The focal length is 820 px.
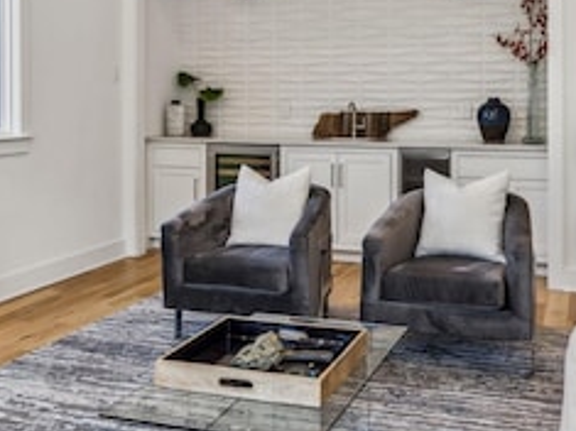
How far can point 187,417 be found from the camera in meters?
2.28

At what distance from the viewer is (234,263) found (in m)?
3.96

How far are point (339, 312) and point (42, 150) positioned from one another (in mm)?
2074

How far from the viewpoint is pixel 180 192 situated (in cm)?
624

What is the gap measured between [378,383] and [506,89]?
10.2ft

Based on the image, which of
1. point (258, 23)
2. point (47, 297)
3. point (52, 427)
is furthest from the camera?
point (258, 23)

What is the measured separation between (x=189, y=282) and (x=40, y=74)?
1.89 m

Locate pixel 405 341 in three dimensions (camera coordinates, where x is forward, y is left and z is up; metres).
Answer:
(4.01, -0.56, -0.58)

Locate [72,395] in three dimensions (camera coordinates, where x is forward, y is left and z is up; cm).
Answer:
(341, 85, -69)

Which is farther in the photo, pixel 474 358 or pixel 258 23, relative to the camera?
pixel 258 23

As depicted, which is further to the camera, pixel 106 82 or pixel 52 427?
pixel 106 82

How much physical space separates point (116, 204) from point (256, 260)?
7.63ft

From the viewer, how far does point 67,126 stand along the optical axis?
5342mm

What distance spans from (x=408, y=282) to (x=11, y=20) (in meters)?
2.87

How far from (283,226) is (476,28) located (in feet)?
8.53

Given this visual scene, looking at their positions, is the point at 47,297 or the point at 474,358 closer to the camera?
the point at 474,358

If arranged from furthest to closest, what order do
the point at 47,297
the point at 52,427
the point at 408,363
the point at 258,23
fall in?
the point at 258,23 → the point at 47,297 → the point at 408,363 → the point at 52,427

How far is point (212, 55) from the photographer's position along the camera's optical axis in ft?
21.8

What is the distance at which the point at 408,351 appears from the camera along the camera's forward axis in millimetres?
3892

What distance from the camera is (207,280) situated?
401 cm

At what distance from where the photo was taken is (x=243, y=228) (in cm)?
428

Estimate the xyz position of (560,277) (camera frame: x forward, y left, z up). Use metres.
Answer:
(5.13, -1.68, -0.37)

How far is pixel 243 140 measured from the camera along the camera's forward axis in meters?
6.08
